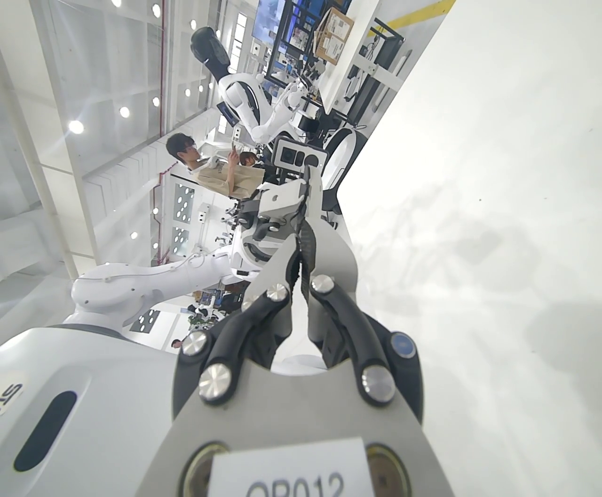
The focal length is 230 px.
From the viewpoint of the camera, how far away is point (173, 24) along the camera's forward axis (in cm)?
388.9

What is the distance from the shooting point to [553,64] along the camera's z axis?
19.7cm

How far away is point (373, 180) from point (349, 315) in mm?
407

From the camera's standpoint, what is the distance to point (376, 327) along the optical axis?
0.251 ft

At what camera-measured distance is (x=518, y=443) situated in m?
0.148

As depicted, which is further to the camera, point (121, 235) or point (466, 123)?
point (121, 235)

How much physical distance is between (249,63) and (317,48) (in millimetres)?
4297

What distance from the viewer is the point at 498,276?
192 mm

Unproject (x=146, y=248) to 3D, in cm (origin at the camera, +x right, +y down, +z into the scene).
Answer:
(-394.0, 30.5, 520.5)

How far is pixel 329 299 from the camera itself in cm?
8.2

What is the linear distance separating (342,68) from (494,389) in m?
1.576

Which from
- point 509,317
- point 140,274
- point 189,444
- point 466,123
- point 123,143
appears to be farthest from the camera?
point 123,143

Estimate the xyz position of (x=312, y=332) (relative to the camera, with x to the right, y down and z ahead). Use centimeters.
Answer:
(0.4, 4.0, 8.9)

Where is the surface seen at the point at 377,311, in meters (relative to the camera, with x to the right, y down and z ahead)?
(0.108, 0.111, 0.314)

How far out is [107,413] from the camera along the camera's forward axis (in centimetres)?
27.3

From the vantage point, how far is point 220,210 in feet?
17.035

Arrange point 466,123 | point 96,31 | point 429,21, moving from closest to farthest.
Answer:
point 466,123
point 429,21
point 96,31

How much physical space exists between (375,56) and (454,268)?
8.398 ft

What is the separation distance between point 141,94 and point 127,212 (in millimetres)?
2312

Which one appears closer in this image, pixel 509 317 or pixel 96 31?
pixel 509 317

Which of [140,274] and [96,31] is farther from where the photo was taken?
[96,31]

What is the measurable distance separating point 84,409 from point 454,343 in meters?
0.452

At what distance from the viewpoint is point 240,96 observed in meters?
1.329
